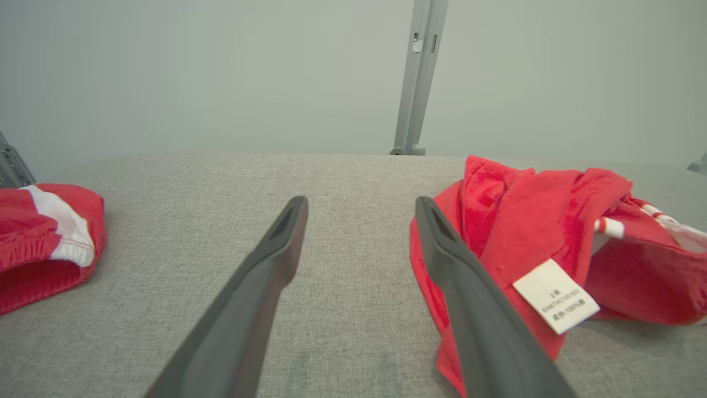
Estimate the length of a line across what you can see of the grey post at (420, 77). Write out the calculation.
Physical span ≈ 7.0 cm
Opposite edges: (403, 74), (432, 79)
Apparent span = √((432 - 403)² + (79 - 74)²) = 29 px
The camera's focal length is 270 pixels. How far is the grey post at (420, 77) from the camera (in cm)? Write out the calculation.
Distance = focal length · physical span / apparent span = 270 · 7.0 / 29 = 65.2 cm
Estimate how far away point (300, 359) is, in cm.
15.4
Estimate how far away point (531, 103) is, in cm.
67.1
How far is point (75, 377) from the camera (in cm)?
13.8
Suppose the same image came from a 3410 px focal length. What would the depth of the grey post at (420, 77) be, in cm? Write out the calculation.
Distance = focal length · physical span / apparent span = 3410 · 7.0 / 29 = 823.1 cm
